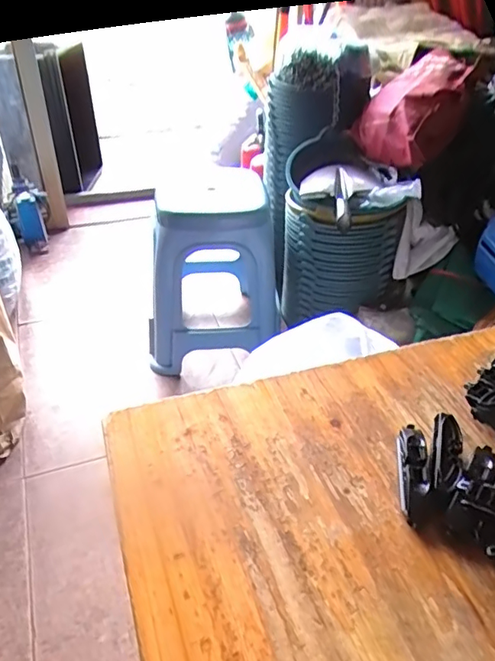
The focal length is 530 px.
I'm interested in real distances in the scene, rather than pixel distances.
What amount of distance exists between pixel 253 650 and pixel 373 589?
7.9 centimetres

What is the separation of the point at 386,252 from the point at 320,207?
21.6cm

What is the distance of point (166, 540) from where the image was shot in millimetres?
336

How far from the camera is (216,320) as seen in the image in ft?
6.14

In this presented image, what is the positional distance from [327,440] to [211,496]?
10.0cm

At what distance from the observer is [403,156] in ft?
4.10

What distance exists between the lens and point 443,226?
4.457 ft

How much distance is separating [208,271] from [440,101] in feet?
3.06

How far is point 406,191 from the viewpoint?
3.968ft

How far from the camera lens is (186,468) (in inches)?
14.98

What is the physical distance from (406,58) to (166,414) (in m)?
1.54

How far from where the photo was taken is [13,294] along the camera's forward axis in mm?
1870

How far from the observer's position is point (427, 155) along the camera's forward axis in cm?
126.8

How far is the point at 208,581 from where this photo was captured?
1.036 ft

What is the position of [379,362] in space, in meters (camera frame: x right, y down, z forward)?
(0.118, 0.028, 0.471)

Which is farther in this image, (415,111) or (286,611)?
(415,111)

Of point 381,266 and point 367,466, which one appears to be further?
point 381,266

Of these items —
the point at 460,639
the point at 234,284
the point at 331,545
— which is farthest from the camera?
the point at 234,284

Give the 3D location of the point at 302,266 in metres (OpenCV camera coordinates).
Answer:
(0.144, -0.169, 1.394)

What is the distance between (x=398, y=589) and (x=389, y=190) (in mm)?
1031

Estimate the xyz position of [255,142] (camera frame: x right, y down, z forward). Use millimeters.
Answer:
(29, -688, 1933)

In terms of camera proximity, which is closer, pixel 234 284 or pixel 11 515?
pixel 11 515

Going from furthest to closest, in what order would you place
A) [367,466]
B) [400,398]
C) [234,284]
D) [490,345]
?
[234,284]
[490,345]
[400,398]
[367,466]
